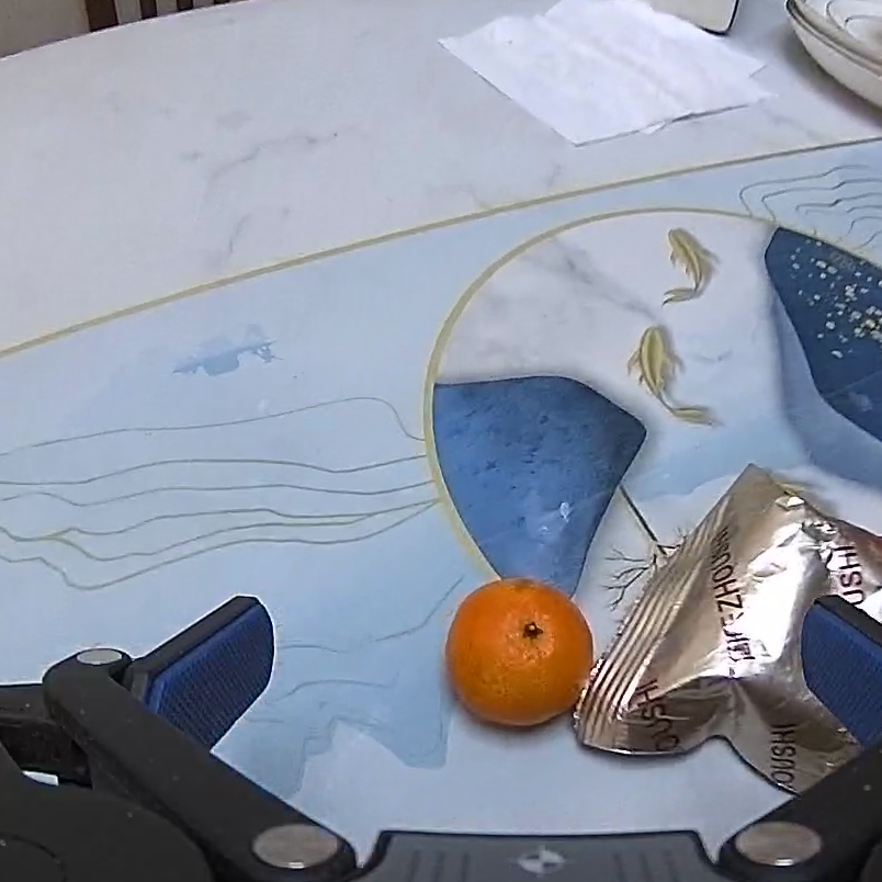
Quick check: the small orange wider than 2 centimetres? yep
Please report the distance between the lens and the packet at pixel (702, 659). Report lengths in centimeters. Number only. 19.6
